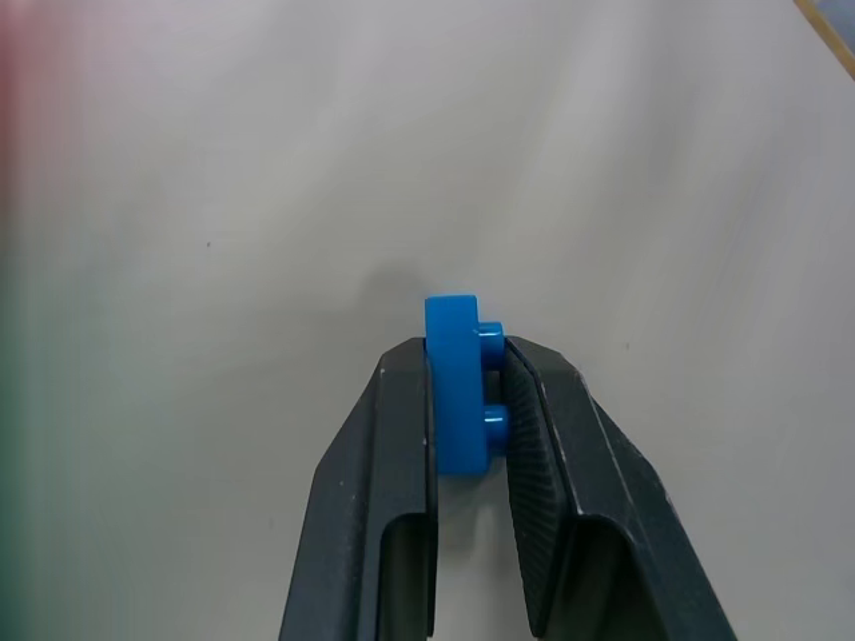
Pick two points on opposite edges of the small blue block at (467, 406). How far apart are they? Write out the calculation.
Actual span ≈ 3.1 cm
Opposite edges: (462, 295), (471, 475)
Span in the image = √((471 - 462)² + (475 - 295)²) = 180 px
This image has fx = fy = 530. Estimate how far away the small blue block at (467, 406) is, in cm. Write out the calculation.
Depth = focal length × actual span / span in the image = 530 × 3.1 / 180 = 9.1 cm
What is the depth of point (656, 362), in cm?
10.2
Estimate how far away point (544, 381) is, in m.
0.077
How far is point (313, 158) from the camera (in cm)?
12.4
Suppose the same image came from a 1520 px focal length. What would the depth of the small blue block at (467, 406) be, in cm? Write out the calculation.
Depth = focal length × actual span / span in the image = 1520 × 3.1 / 180 = 26.2 cm
